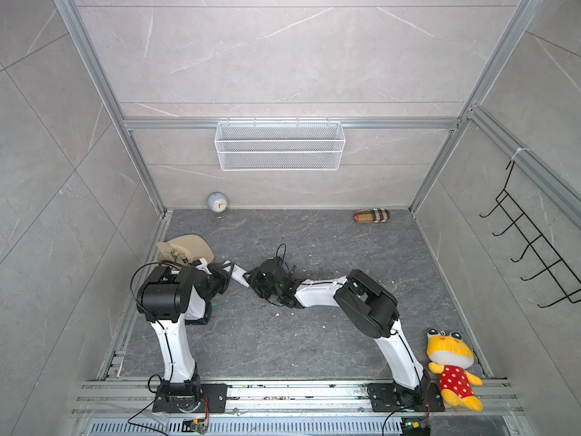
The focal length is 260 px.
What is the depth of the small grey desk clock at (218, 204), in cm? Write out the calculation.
Real size ≈ 12.3 cm
Endpoints: (213, 191), (222, 217)
Apparent size = √((222 − 213)² + (217 − 191)²) = 28 px
Depth = focal length × real size ÷ apparent size = 260 × 12.3 ÷ 28 = 114.2 cm
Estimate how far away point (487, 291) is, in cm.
86.9
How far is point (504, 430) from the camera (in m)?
0.716
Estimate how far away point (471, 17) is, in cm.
72.4
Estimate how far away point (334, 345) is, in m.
0.847
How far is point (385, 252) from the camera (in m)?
1.088
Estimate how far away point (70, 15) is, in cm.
69.2
